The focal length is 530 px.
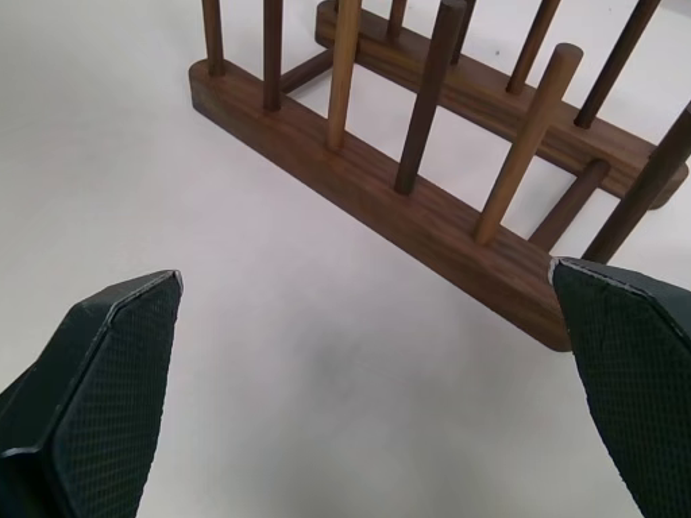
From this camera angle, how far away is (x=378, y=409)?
0.575ft

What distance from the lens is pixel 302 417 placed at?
170mm

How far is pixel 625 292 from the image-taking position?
0.271 ft

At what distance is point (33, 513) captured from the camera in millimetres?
57

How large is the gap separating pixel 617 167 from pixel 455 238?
4.03 inches

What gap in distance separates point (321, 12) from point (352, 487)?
258 mm

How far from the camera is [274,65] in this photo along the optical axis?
228 mm

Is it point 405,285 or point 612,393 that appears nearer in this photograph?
point 612,393

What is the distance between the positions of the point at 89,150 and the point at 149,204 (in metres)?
0.05

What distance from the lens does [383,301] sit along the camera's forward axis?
202mm

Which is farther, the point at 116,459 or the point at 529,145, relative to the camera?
the point at 529,145

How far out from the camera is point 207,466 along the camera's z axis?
0.16 meters

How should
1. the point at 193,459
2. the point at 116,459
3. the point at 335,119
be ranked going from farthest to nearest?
the point at 335,119 > the point at 193,459 > the point at 116,459

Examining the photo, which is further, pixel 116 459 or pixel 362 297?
pixel 362 297

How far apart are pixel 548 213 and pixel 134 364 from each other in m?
0.20

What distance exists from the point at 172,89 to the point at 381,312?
16.5cm

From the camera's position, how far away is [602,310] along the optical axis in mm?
89

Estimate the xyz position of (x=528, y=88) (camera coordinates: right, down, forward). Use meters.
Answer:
(0.095, -0.089, 0.281)

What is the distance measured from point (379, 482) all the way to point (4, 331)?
0.443 ft

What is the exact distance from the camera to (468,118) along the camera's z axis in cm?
28.4

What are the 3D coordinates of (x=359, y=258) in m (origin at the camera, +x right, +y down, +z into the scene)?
(0.005, 0.000, 0.213)

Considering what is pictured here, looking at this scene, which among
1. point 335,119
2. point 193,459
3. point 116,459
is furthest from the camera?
point 335,119

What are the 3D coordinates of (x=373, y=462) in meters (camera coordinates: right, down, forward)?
(0.008, 0.062, 0.164)
